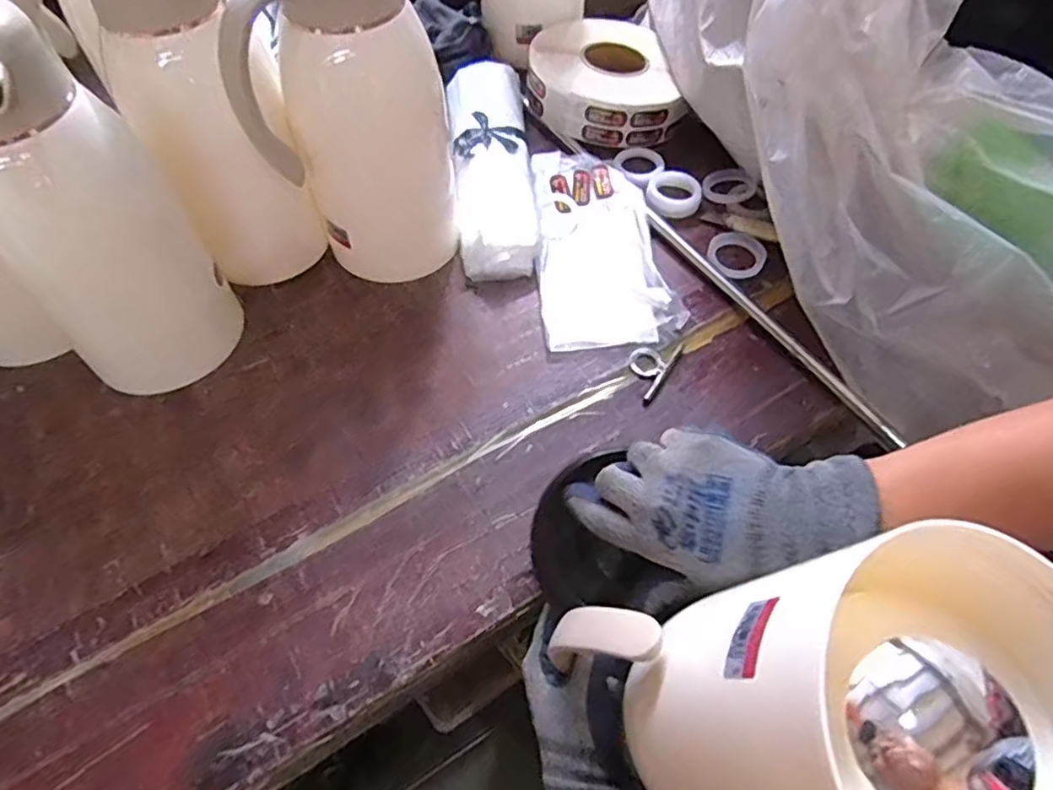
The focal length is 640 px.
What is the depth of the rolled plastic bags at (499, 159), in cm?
69.5
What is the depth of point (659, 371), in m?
0.569
